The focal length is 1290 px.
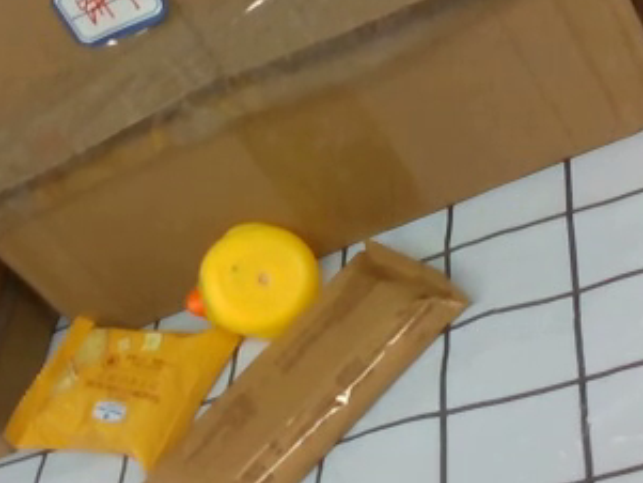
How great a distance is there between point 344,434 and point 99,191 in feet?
0.456

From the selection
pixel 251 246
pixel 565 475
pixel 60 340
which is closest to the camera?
pixel 565 475

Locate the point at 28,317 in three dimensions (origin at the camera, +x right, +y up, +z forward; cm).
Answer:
(-13.6, -3.5, 59.2)

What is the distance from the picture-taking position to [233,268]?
51.7 cm

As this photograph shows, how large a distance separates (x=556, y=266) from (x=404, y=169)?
0.235 feet

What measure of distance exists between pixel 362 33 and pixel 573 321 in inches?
4.81

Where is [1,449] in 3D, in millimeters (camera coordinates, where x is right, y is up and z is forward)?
(-142, -93, 563)

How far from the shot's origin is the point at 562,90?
0.479 metres

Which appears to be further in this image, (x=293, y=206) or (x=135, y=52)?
(x=293, y=206)

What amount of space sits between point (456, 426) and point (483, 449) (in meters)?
0.016

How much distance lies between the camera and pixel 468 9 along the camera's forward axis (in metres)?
0.447

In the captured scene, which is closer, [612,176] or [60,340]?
[612,176]

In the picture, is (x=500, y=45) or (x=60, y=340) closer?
(x=500, y=45)

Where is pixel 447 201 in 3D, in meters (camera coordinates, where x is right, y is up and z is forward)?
(0.050, 0.016, 0.523)

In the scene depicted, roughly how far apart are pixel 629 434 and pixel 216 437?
0.150 metres

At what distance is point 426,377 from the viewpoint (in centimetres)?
47.0

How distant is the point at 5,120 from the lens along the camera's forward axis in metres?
0.483

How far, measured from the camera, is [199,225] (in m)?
0.530

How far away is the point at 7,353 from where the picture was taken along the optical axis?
1.876 ft

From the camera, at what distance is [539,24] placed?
45.5 cm

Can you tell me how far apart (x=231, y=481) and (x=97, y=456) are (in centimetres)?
9.7

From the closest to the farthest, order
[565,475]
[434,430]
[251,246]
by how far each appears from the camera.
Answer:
[565,475], [434,430], [251,246]

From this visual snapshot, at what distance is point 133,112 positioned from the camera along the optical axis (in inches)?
18.82
